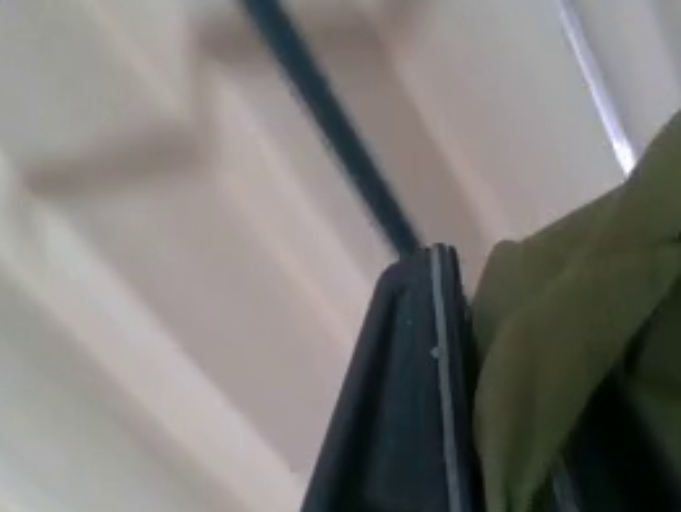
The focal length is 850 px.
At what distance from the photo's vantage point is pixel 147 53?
67.2 cm

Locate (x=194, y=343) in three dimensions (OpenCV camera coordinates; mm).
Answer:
(-130, 81, 787)

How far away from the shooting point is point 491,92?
27.37 inches

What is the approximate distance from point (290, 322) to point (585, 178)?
12.03 inches

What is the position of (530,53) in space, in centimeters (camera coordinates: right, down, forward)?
(15.0, -15.7, 66.4)

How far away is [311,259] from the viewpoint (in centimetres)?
79.1

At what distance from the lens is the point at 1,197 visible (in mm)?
713

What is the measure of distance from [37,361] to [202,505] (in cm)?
25.3

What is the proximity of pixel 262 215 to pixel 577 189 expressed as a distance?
27.6 centimetres

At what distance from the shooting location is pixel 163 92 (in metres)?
0.690

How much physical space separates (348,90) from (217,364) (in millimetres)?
285

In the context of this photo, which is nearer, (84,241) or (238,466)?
(84,241)

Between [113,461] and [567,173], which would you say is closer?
[567,173]

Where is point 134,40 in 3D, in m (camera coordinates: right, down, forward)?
(-0.152, -0.161, 0.666)

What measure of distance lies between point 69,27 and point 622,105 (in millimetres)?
424

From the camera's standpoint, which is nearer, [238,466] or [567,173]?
[567,173]

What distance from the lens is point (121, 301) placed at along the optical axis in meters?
0.762

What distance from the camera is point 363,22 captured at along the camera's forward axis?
2.211 feet

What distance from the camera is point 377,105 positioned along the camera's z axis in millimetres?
702

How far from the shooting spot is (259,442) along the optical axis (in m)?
0.854

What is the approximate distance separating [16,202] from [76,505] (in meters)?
0.367
